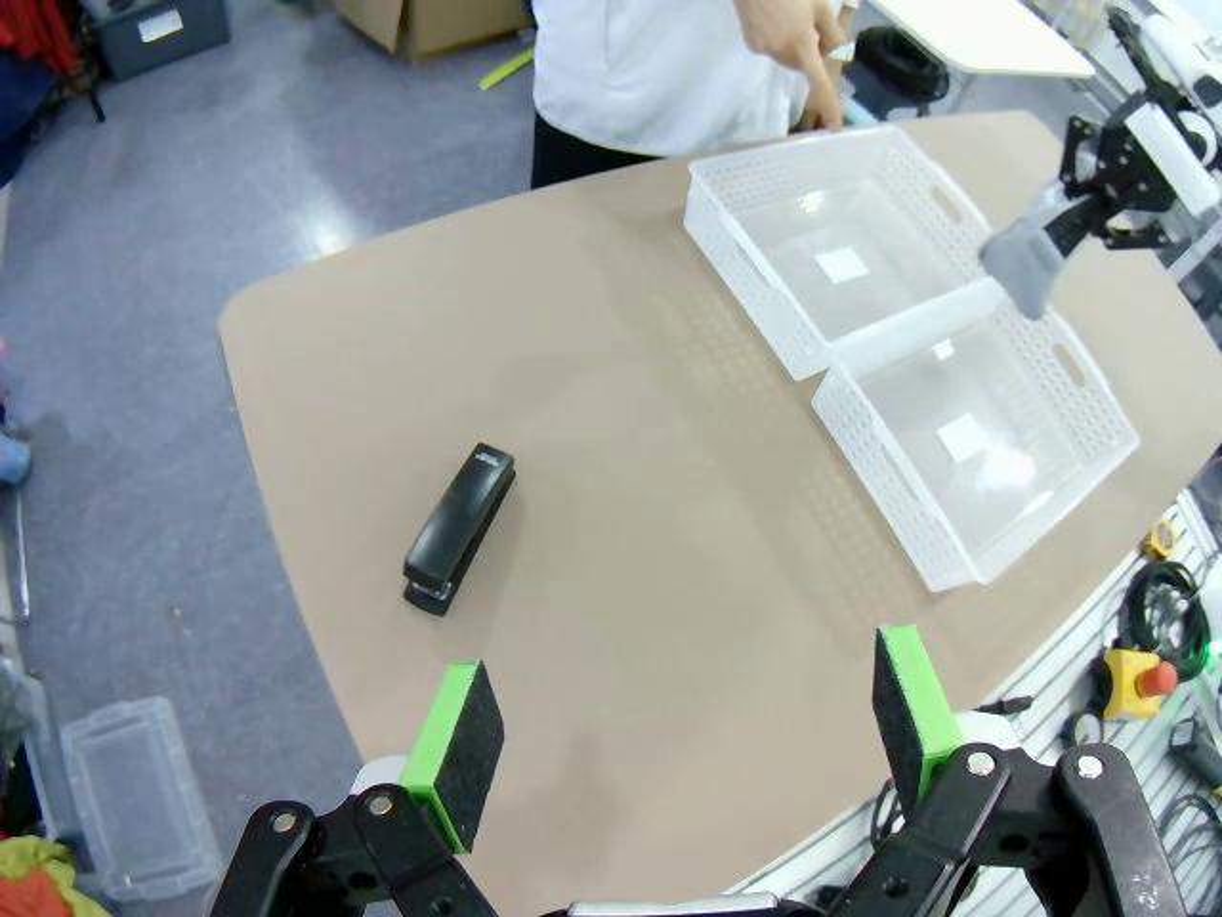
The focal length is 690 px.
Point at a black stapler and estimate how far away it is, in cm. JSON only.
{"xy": [447, 543], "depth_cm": 42.6}
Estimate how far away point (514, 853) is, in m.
0.405
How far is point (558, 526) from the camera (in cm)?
50.1
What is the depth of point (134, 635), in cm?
121.0
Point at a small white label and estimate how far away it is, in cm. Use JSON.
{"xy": [159, 29], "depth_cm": 178.9}
